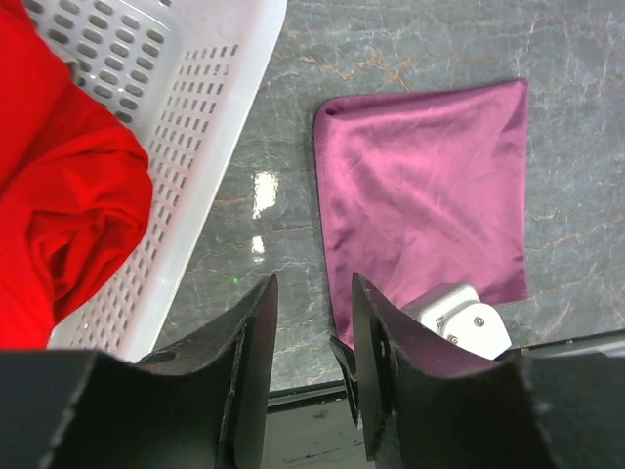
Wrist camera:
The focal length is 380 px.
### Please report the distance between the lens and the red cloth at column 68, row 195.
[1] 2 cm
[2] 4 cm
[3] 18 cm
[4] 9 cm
[3]

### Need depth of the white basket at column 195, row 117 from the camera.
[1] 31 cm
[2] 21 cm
[2]

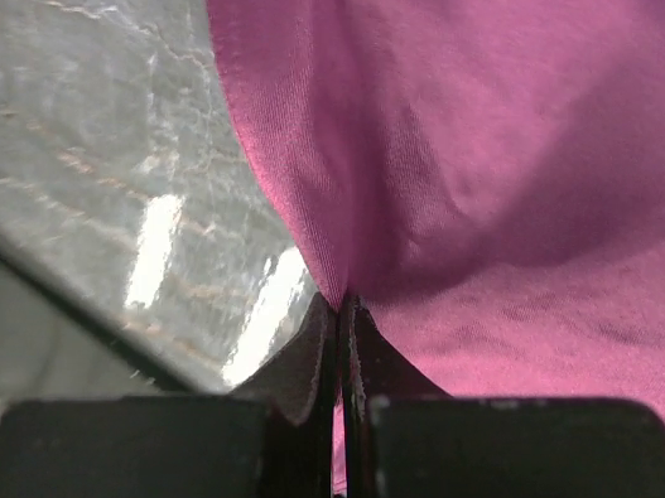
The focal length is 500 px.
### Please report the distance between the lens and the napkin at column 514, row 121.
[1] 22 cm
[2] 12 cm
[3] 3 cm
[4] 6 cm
[2]

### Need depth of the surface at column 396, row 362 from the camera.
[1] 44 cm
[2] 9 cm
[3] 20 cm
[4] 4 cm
[2]

